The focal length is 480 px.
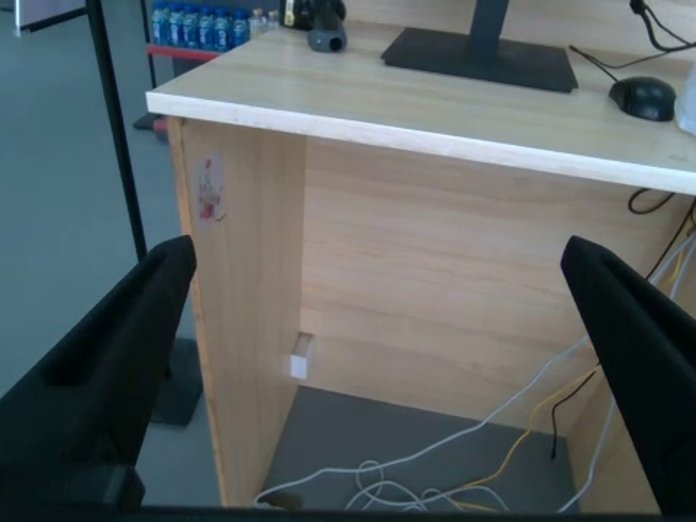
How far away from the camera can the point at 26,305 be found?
1.556 meters

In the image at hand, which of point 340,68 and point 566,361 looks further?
point 566,361

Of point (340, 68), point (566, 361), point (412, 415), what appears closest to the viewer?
point (340, 68)

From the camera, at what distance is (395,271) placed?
3.398 feet

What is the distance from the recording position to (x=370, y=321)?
1.133 m

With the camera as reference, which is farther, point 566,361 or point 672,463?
point 566,361

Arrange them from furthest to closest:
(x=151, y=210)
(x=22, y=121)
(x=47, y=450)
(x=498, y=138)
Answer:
(x=22, y=121) → (x=151, y=210) → (x=498, y=138) → (x=47, y=450)

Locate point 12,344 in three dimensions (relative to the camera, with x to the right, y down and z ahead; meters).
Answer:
(-1.032, 0.256, 1.437)

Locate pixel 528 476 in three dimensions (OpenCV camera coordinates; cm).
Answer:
(44.0, 52.6, 114.3)

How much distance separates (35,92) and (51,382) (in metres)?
3.332

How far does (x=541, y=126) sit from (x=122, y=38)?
3338 millimetres

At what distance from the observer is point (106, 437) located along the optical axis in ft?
0.257

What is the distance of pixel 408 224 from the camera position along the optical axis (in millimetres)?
960

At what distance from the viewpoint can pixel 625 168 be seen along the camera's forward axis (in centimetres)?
37.2

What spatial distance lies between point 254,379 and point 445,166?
537 mm

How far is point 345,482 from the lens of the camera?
110.8cm

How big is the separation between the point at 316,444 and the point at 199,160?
87.8 centimetres

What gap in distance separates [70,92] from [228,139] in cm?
273.1

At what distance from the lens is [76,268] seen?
169.3cm

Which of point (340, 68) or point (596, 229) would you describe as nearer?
point (340, 68)

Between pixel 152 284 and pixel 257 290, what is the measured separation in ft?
2.321

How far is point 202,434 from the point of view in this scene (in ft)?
3.882

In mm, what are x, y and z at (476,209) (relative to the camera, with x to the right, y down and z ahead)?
(247, -98, 918)
